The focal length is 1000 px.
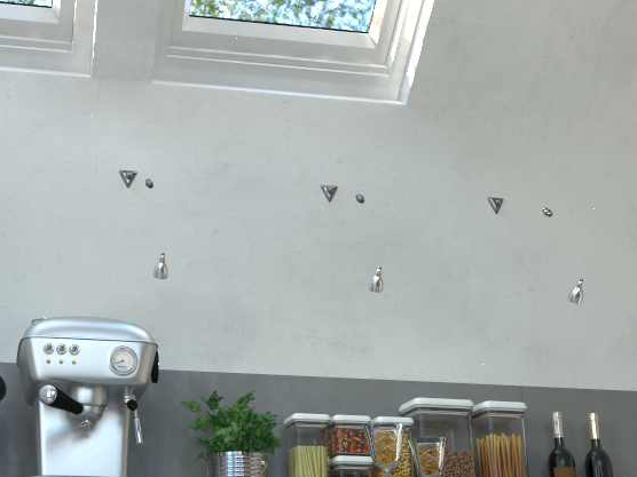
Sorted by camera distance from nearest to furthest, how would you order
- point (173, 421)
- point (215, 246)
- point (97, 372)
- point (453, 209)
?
1. point (97, 372)
2. point (173, 421)
3. point (215, 246)
4. point (453, 209)

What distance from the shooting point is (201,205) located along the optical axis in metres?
2.95

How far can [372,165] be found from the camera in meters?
3.18

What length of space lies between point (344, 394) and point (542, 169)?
1012mm

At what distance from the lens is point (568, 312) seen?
3210 millimetres

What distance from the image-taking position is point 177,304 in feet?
9.24

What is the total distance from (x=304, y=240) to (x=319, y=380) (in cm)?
42

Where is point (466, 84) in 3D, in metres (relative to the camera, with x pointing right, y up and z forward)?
(0.45, 0.46, 3.32)

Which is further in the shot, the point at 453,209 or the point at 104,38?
the point at 453,209

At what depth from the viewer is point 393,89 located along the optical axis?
335 centimetres

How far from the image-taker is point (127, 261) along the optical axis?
111 inches

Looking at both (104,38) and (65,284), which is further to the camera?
(104,38)

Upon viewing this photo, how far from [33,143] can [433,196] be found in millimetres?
1211

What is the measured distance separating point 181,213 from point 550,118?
1.26 m

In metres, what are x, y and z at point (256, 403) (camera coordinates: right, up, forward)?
(-0.17, -0.45, 2.77)

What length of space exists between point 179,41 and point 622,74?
138 centimetres

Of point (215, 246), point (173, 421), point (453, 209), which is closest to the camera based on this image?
point (173, 421)

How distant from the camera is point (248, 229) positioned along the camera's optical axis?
297cm

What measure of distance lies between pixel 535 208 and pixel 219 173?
994 millimetres

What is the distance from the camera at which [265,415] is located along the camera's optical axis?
2551 mm

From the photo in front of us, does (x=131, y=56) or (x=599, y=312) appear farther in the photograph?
(x=599, y=312)

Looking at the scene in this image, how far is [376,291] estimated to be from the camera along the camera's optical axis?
106 inches

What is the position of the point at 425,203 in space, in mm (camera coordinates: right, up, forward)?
(318, 100, 3192)
